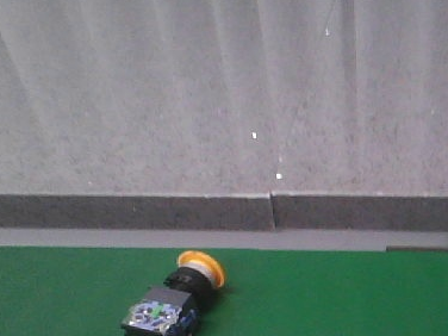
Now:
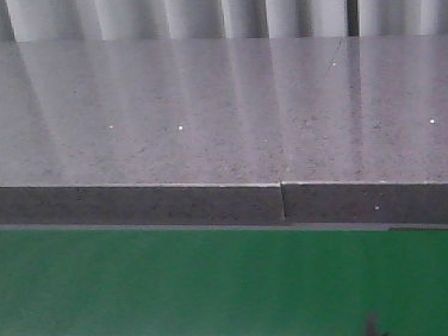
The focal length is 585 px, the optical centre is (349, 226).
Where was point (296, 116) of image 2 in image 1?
[286, 102]
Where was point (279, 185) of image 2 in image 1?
[269, 196]
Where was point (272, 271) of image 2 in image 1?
[262, 303]
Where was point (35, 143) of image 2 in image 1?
[4, 136]
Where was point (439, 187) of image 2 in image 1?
[440, 200]
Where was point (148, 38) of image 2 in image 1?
out of view
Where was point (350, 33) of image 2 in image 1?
out of view
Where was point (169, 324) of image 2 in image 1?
out of view
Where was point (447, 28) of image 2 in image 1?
out of view
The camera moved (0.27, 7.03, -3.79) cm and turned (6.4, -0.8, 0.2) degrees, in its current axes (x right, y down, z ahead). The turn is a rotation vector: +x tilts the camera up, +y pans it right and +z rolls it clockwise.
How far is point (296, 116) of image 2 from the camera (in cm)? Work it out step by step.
Match in image 1: (286, 102)
Lens distortion: small
Without the rotation = (286, 102) rotated by (-6.4, 0.8, -0.2) degrees = (295, 169)
Shift in y = 169 − 116 = 53 px
Pixels from centre = 169 − 226 = -57 px
Depth = (focal length × move down − pixels from centre × move ahead) / shift = (585 × 7.03 − (-57) × (-3.79)) / 53 = (4112.55 − 216.03) / 53 = 3896.52 / 53 = 73.5 cm
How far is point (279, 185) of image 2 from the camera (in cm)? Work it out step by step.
Match in image 1: (269, 196)
Lens distortion: small
Without the rotation = (269, 196) rotated by (-6.4, 0.8, -0.2) degrees = (277, 262)
Shift in y = 262 − 185 = 77 px
Pixels from centre = 262 − 226 = 36 px
Depth = (focal length × move down − pixels from centre × move ahead) / shift = (585 × 7.03 − 36 × (-3.79)) / 77 = (4112.55 − (-136.44)) / 77 = 4248.99 / 77 = 55.2 cm
